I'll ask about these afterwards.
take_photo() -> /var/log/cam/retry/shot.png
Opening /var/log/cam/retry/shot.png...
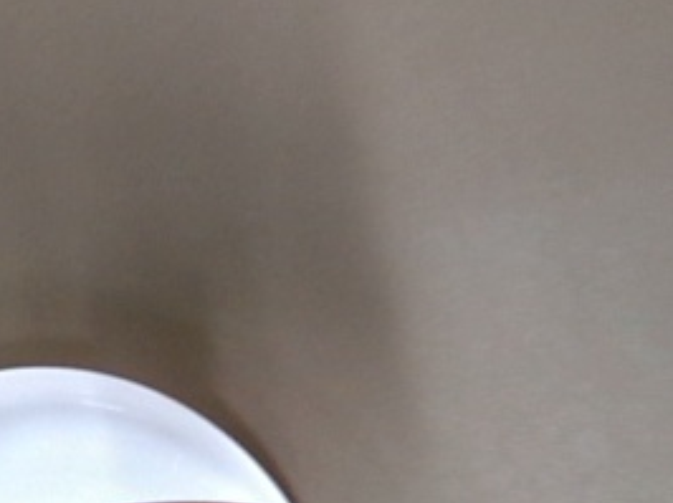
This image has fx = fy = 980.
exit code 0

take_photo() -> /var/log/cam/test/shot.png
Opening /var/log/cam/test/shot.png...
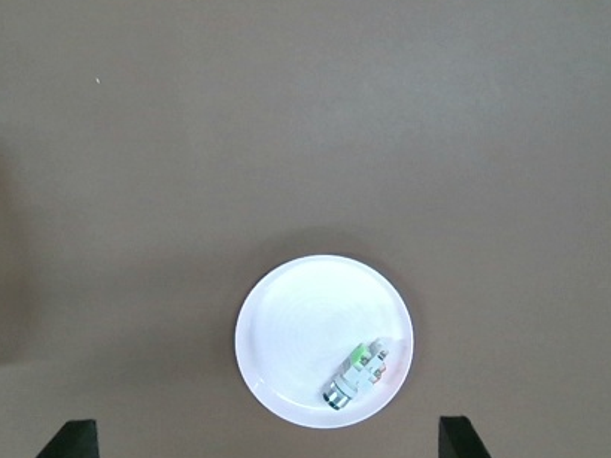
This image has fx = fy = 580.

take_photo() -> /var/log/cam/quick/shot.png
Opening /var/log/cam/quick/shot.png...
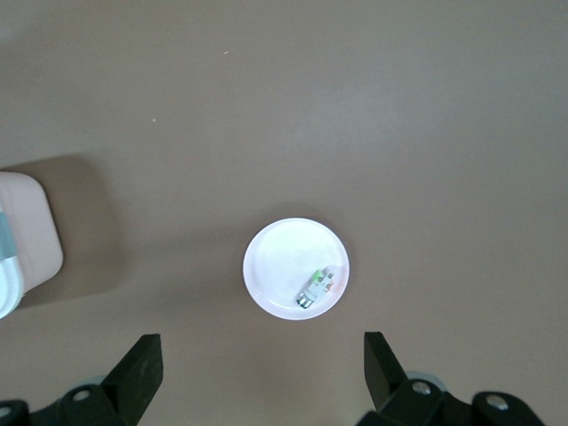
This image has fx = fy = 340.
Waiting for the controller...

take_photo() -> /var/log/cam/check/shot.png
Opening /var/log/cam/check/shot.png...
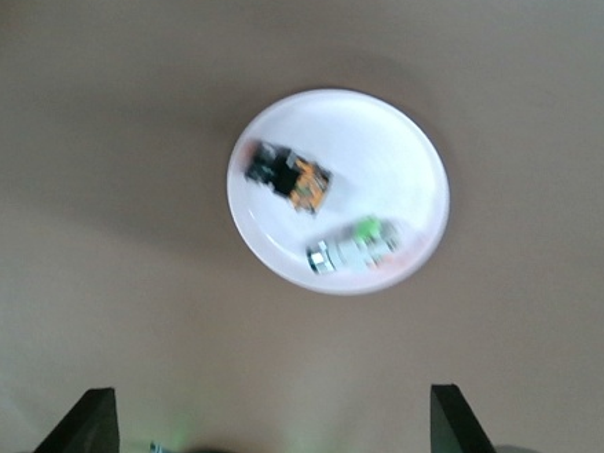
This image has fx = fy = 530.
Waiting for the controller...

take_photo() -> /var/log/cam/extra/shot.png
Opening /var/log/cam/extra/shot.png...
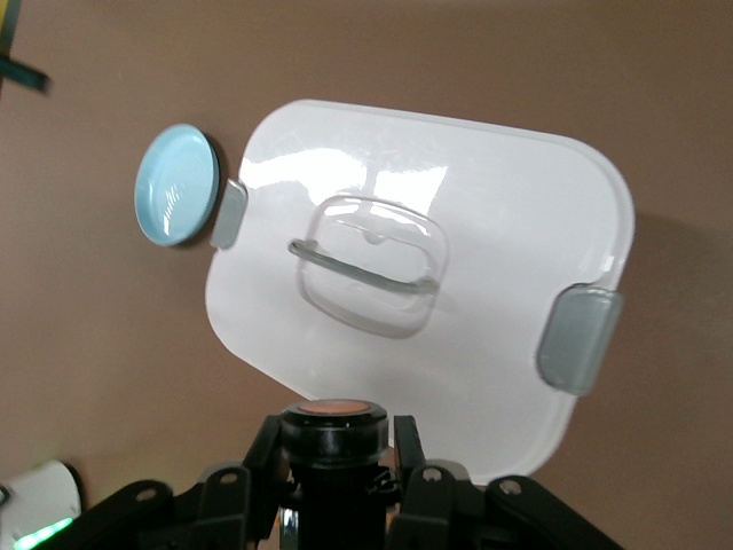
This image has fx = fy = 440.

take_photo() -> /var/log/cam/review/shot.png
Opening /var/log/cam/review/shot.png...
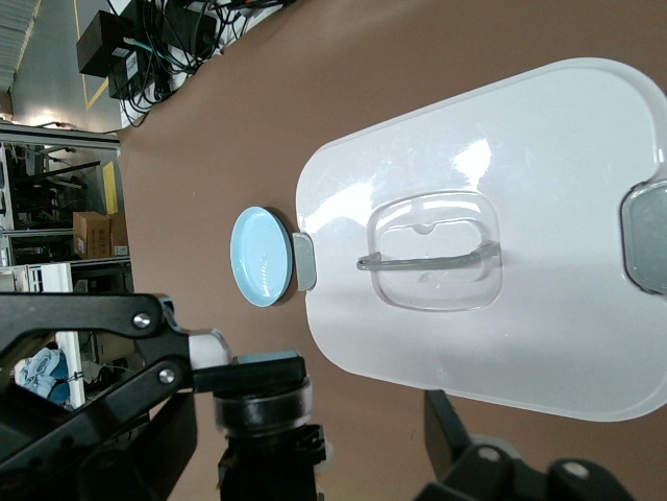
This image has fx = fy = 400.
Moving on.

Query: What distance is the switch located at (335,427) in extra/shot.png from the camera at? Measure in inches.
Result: About 5 inches.
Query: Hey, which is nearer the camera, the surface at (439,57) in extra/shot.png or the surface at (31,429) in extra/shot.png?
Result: The closer one is the surface at (439,57) in extra/shot.png.
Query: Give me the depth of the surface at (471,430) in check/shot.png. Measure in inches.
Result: 5 inches.
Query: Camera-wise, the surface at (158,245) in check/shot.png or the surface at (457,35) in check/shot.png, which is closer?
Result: Closer: the surface at (457,35) in check/shot.png
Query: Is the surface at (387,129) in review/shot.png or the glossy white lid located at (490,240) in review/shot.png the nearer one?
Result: Looks like the glossy white lid located at (490,240) in review/shot.png.
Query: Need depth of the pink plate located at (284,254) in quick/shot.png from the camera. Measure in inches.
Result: It's roughly 24 inches from the lens.
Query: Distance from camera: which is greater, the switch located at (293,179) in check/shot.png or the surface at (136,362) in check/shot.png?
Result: I think the surface at (136,362) in check/shot.png.
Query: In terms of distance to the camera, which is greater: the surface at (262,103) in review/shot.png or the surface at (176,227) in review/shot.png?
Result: The surface at (176,227) in review/shot.png is the more distant one.
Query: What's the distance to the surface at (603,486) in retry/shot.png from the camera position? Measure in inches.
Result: Approximately 12 inches.
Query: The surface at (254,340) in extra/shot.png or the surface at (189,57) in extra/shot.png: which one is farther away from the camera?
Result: The surface at (189,57) in extra/shot.png, I'd say.
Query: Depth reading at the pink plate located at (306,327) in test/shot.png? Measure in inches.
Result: Its depth is about 24 inches.
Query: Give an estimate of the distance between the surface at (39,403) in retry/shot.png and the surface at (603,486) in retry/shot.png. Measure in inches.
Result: My estimate is 7 inches.
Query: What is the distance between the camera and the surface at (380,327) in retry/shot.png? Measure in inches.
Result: Around 12 inches.
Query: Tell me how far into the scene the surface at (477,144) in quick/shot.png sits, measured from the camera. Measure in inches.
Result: 23 inches, roughly.
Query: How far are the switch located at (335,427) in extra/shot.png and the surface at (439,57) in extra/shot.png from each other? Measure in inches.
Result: Roughly 19 inches in a straight line.
